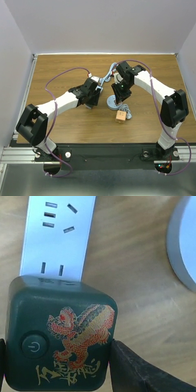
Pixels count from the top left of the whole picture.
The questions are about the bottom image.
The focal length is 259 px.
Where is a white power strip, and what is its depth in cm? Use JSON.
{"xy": [61, 218], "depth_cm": 17.4}
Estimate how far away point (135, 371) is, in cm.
9.5
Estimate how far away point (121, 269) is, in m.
0.21
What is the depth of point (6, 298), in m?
0.22
